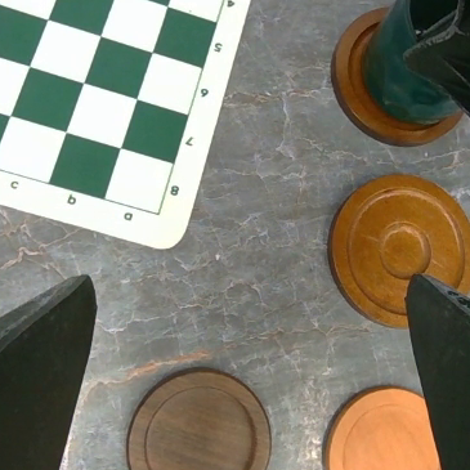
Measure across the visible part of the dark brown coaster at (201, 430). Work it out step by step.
Real size ≈ 8.7 cm
Edges: (128, 444), (269, 444)
Size in the image = 269 − 128 = 141 px
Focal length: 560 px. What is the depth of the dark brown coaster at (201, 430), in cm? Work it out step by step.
Depth = focal length × real size ÷ size in the image = 560 × 8.7 ÷ 141 = 34.6 cm
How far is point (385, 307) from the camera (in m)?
0.380
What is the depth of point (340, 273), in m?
0.378
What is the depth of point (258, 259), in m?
0.380
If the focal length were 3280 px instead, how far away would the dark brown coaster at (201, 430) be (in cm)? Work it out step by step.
Depth = focal length × real size ÷ size in the image = 3280 × 8.7 ÷ 141 = 202.4 cm
